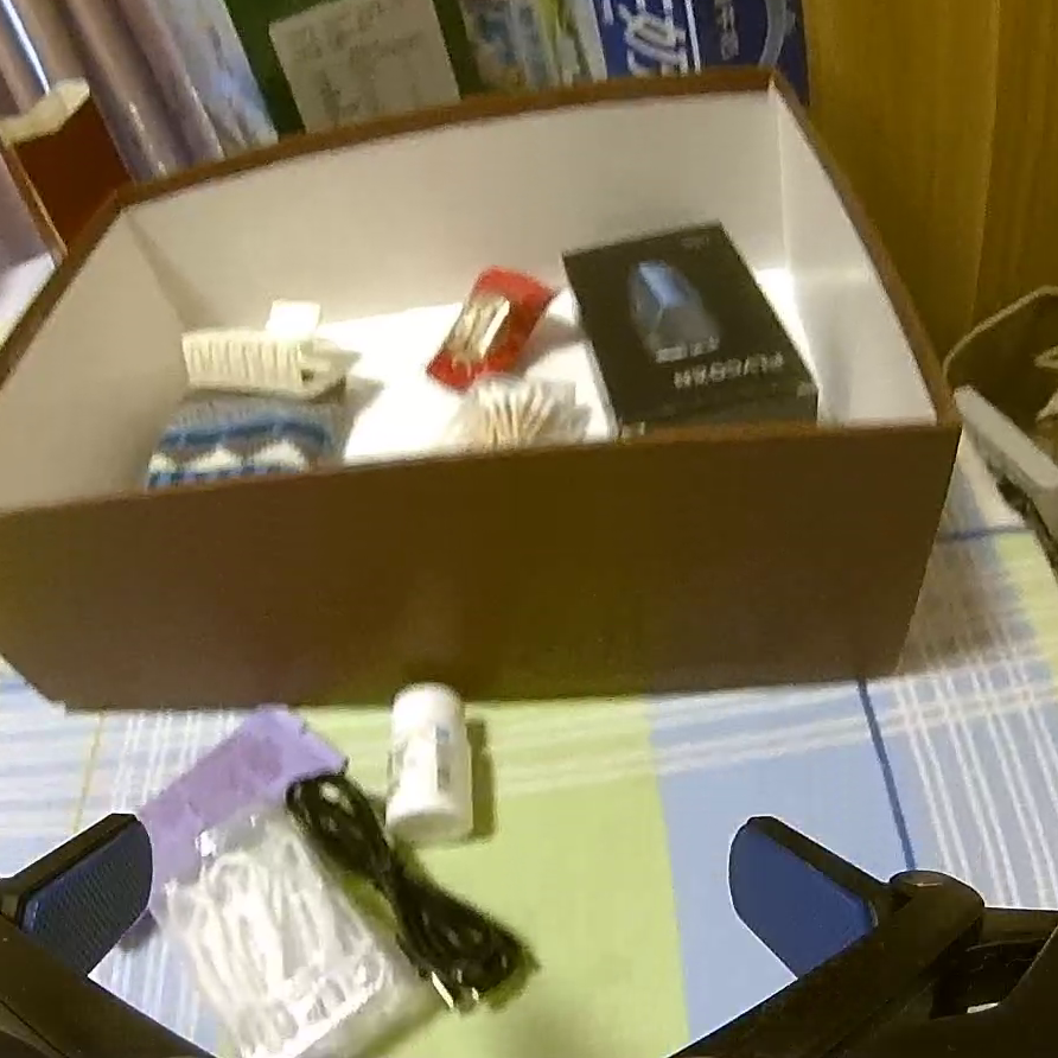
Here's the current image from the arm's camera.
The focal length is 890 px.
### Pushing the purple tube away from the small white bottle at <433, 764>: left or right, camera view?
left

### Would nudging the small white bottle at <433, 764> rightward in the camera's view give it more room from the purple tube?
yes

